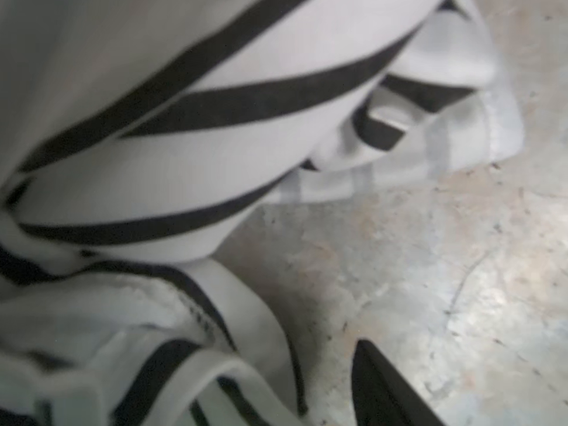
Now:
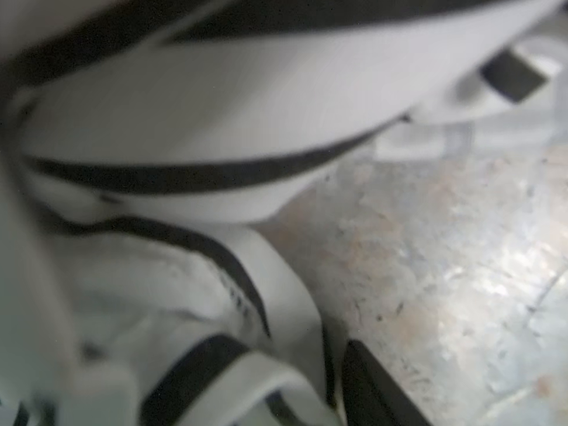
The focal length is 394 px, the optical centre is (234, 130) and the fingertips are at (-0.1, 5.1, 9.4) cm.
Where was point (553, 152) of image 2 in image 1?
[442, 182]
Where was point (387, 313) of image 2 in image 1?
[335, 332]
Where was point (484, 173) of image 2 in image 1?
[393, 203]
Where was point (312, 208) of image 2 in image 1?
[264, 248]
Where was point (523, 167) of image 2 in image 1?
[422, 196]
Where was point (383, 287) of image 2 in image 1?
[329, 309]
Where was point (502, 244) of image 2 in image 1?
[416, 260]
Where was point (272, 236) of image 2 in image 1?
[237, 272]
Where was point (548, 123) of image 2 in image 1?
[423, 161]
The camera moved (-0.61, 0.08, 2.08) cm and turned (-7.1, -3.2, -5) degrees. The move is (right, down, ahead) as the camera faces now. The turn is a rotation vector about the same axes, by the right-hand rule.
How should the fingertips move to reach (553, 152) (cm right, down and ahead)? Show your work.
Match in image 1: (442, 182)
Lens distortion: small
With the camera's turn undone = (442, 182) rotated by (7.1, 3.2, 5) degrees = (465, 153)
Shift in x = 465 - 553 = -88 px
Pixels from centre = 465 - 234 = 231 px
Depth = (focal length * move right - pixels from centre * move ahead) / shift = (394 * (-0.61) - 231 * 2.08) / (-88) = (-240.34 - 480.48) / (-88) = -720.82 / (-88) = 8.2 cm
Right of the camera = (x - centre x) * depth / focal length = (553 - 234) * 8.2 / 394 = 6.6 cm
Down from the camera = (y - centre y) * depth / focal length = (152 - 130) * 8.2 / 394 = 0.5 cm
From the fingertips = (right, down, depth) - fingertips = (6.6, 0.5, 8.2) - (-0.1, 5.1, 9.4) = (6.7, -4.6, -1.2) cm
Between the fingers? no
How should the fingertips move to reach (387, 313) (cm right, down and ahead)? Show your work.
Match in image 1: (335, 332)
Lens distortion: small
With the camera's turn undone = (335, 332) rotated by (7.1, 3.2, 5) degrees = (337, 285)
Shift in x = 337 - 387 = -50 px
Pixels from centre = 337 - 234 = 103 px
Depth = (focal length * move right - pixels from centre * move ahead) / shift = (394 * (-0.61) - 103 * 2.08) / (-50) = (-240.34 - 214.24) / (-50) = -454.58 / (-50) = 9.1 cm
Right of the camera ≈ 3.5 cm
Down from the camera ≈ 3.9 cm
From the fingertips = (right, down, depth) - fingertips = (3.5, 3.9, 9.1) - (-0.1, 5.1, 9.4) = (3.6, -1.2, -0.3) cm
Between the fingers? maybe
